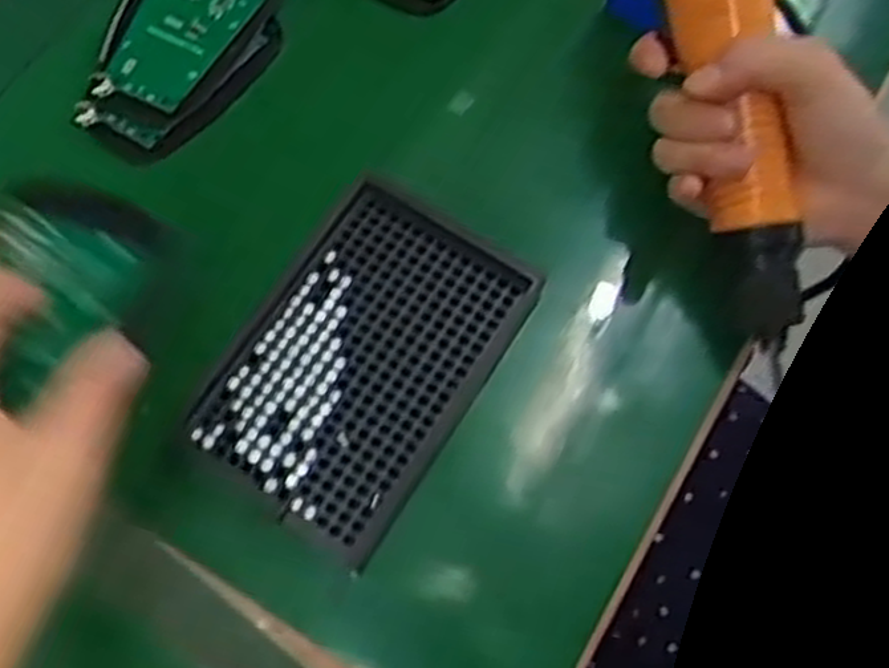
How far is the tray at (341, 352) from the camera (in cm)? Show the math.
Opposite edges: (452, 228), (268, 506)
Physical size ≈ 13.3 cm
Apparent size = sqrt((452 - 268)^2 + (506 - 228)^2) = 333 px
Focal length ≈ 1050 px
Depth = focal length * physical size / apparent size = 1050 * 13.3 / 333 = 41.9 cm
